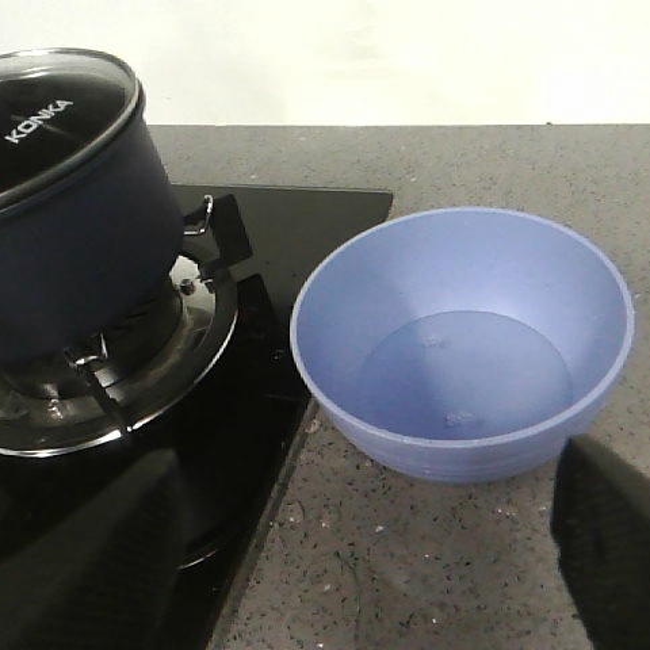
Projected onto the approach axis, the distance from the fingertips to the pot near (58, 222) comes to 181 millimeters.
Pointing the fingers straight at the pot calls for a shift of 131 millimeters left and 7 millimeters up.
